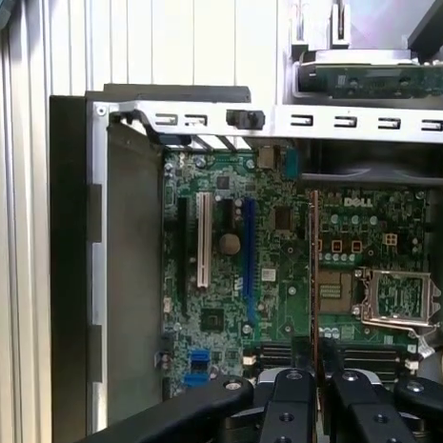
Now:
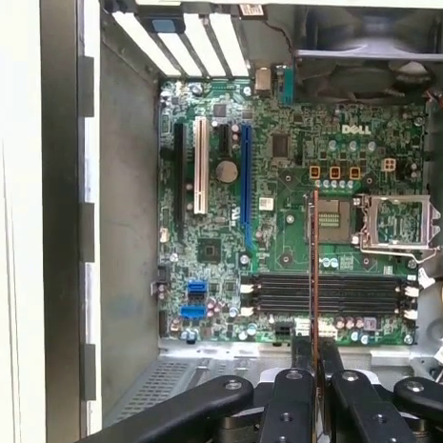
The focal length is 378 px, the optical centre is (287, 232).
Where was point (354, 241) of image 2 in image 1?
[356, 312]
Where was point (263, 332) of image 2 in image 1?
hidden
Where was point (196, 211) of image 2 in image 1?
[199, 284]
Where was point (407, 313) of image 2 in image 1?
hidden
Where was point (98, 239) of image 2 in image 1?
[105, 357]
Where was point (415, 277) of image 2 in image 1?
[415, 347]
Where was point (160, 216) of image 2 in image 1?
[164, 286]
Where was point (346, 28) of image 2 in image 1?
[350, 150]
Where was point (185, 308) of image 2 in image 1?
[188, 376]
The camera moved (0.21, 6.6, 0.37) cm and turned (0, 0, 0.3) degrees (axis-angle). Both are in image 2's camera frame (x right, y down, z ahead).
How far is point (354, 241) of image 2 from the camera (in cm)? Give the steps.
Match in image 1: (356, 312)
Lens distortion: small
Without the rotation = (356, 312) rotated by (0, 0, -0.3) degrees = (356, 312)
Disparity in y = 312 - 241 = 71 px
Pixels from centre = 312 - 232 = 80 px
Depth = (focal length * move down - pixels from centre * move ahead) / disparity = (378 * 6.6 - 80 * 0.37) / 71 = (2494.8 - 29.6) / 71 = 2465.2 / 71 = 34.7 cm
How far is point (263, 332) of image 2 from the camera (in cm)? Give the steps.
Match in image 1: hidden, so can't triangulate
Depth by eye: about 35.8 cm
